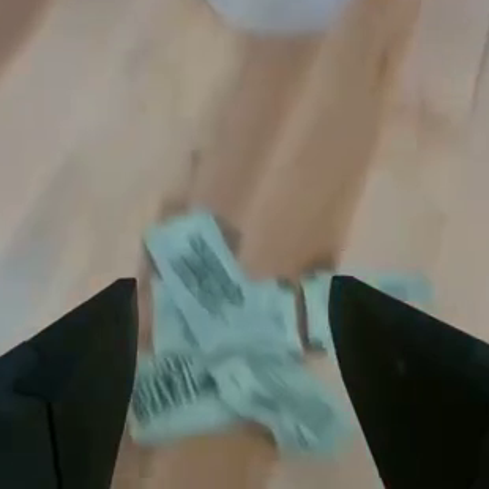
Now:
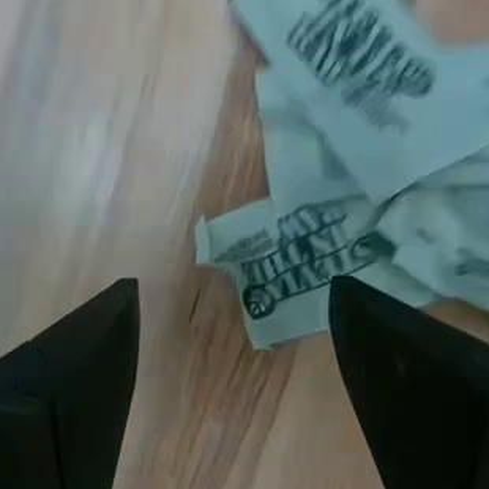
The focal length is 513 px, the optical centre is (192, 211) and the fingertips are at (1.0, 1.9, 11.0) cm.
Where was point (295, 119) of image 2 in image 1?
[172, 308]
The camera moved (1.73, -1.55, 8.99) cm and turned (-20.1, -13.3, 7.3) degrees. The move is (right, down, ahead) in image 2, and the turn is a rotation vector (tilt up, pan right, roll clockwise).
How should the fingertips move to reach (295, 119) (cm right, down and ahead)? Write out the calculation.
In image 1: (172, 308)
Lens distortion: small
Corrected for the turn = (172, 308) rotated by (20.1, 13.3, -7.3) degrees = (294, 120)
Shift in x = 294 − 295 = -1 px, too small to triangulate
Depth ≈ 11.0 cm
Right of the camera = (x − centre x) × depth / focal length = (295 − 192) × 11.0 / 513 = 2.2 cm
Down from the camera = (y − centre y) × depth / focal length = (119 − 211) × 11.0 / 513 = -2.0 cm
From the fingertips = (right, down, depth) − fingertips = (2.2, -2.0, 11.0) − (1.0, 1.9, 11.0) = (1.2, -3.9, 0.0) cm
Would closing now pinch that exact spot? no
